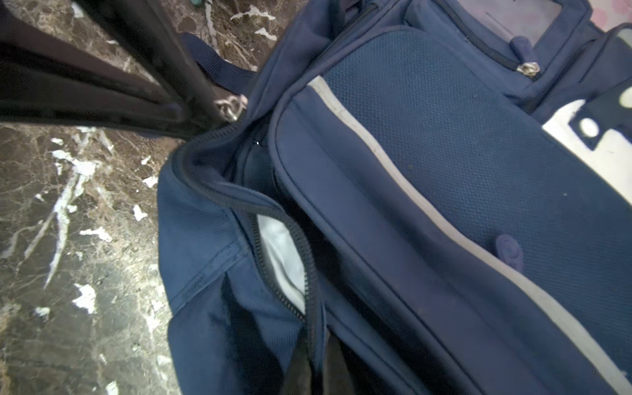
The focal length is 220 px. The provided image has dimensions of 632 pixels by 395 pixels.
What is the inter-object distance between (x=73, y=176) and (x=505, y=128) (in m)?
0.292

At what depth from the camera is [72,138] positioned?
0.164m

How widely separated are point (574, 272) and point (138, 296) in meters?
0.254

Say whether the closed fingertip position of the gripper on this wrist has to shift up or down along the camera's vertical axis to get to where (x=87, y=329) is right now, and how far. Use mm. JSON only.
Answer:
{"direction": "down", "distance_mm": 26}

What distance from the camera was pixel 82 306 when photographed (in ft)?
0.459

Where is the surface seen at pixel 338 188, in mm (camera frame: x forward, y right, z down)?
(106, 12, -4)

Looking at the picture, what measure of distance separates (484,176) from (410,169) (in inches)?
1.75

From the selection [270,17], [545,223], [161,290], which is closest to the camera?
[545,223]

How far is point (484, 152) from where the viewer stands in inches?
5.09

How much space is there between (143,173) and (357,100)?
16.2cm

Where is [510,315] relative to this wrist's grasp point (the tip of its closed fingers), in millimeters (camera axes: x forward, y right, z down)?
(2, 86, -3)

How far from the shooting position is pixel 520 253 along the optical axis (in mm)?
109

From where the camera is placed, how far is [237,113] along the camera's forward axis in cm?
9.5

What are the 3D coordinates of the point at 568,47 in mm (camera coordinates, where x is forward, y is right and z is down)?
(165, 189, -105)

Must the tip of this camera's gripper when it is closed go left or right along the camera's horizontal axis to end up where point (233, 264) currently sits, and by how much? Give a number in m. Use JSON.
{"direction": "left", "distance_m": 0.033}

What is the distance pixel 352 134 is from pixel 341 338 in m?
0.087

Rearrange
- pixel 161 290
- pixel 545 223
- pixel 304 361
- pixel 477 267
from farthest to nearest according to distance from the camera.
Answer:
pixel 161 290 > pixel 545 223 > pixel 477 267 > pixel 304 361

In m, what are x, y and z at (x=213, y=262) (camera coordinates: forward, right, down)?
(0.097, -0.044, 0.026)

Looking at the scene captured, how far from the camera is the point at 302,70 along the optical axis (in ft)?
0.428

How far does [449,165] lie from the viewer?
12.3 centimetres

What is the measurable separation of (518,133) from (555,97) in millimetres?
55

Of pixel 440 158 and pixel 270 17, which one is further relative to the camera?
pixel 270 17

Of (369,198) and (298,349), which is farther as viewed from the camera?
(369,198)

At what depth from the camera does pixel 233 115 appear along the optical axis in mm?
94

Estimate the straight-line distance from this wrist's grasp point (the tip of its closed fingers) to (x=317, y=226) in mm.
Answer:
39

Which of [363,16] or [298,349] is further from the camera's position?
[363,16]

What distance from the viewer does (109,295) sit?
0.144m
